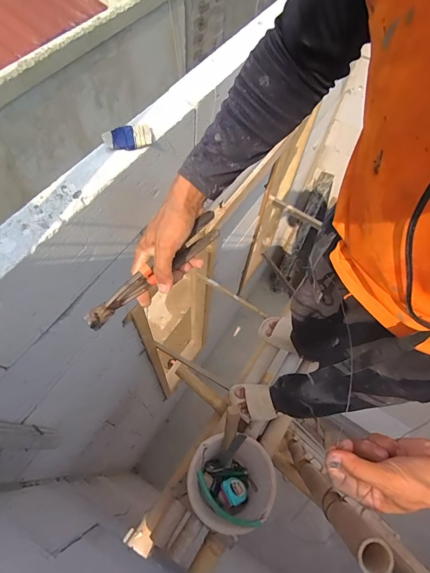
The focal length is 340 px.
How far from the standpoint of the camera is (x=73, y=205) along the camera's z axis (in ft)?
1.828

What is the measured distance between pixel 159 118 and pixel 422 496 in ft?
2.335

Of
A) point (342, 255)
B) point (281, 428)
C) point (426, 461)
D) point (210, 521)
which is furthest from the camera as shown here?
point (281, 428)

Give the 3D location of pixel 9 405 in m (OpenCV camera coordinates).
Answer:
(-0.418, 0.242, 0.685)

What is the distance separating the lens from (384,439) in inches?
16.03

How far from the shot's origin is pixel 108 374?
1.089 m

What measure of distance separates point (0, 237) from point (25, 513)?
0.676m

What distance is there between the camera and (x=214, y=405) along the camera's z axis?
1.306 m

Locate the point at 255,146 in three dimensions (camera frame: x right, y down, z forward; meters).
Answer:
(0.051, -0.177, 0.425)

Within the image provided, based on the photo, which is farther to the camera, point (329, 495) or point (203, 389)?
point (203, 389)

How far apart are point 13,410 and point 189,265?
20.88 inches

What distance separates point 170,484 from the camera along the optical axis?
3.966 ft

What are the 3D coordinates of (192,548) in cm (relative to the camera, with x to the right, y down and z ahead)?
(-7.0, 81.5, 105.0)

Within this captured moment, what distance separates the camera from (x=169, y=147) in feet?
2.269

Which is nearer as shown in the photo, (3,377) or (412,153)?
(412,153)

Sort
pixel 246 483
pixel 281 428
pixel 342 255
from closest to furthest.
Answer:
pixel 342 255, pixel 246 483, pixel 281 428

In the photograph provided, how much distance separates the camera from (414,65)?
21.8 centimetres

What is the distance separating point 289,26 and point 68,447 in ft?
4.071

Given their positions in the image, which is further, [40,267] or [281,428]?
[281,428]

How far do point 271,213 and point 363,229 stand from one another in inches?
85.60

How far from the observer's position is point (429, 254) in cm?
29.6

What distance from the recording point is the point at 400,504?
1.187ft

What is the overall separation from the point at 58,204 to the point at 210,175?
0.936 ft
